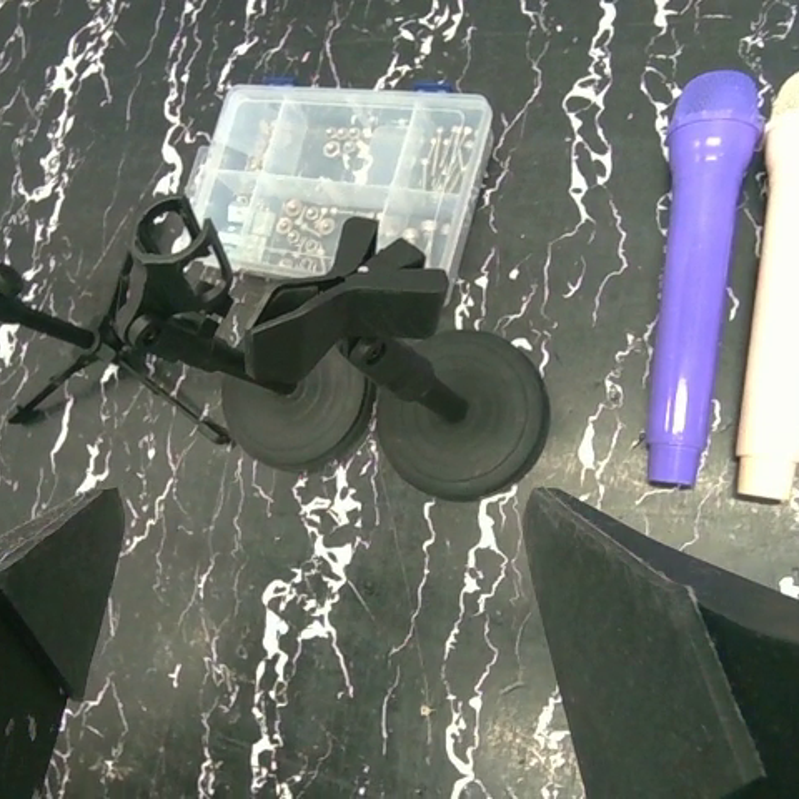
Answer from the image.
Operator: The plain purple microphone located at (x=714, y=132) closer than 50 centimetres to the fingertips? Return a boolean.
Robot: True
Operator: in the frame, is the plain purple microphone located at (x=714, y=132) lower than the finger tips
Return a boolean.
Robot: False
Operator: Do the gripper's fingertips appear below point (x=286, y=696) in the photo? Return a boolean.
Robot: False
